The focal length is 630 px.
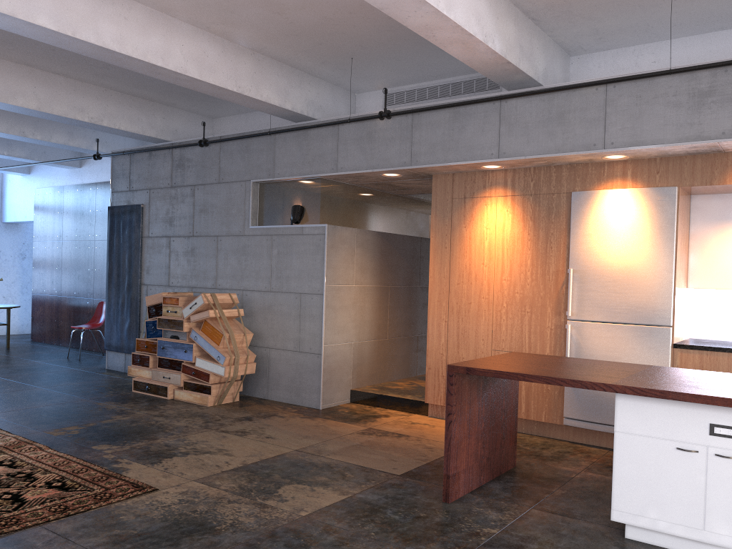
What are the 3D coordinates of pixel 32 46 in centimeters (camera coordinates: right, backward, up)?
(-396, -695, 266)

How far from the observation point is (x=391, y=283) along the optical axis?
8430 millimetres

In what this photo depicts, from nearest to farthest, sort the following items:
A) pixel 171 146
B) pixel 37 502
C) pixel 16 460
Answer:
pixel 37 502
pixel 16 460
pixel 171 146

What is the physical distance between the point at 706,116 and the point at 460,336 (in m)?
3.16

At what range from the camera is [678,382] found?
3899mm

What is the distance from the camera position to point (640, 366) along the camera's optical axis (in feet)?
15.2

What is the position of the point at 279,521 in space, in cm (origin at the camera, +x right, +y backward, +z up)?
(-71, -397, -146)

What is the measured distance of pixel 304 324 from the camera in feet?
24.5

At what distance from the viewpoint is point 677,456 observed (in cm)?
367

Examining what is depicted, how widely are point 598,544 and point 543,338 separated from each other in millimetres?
2761

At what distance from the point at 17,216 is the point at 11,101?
6999 millimetres

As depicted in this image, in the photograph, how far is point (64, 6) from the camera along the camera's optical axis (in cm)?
519

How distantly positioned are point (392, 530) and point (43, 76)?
281 inches

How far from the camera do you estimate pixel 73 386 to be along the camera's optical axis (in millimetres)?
8266

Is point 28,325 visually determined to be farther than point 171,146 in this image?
Yes

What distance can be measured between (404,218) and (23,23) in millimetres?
5151

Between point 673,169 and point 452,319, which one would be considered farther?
point 452,319

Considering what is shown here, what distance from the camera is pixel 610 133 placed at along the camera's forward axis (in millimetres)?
5486

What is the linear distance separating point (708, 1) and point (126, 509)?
19.6 ft

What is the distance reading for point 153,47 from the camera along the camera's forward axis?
5.88 meters

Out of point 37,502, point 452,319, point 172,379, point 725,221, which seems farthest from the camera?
point 172,379

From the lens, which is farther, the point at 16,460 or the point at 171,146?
the point at 171,146

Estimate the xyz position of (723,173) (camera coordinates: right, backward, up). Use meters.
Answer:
(2.84, -5.43, 0.99)
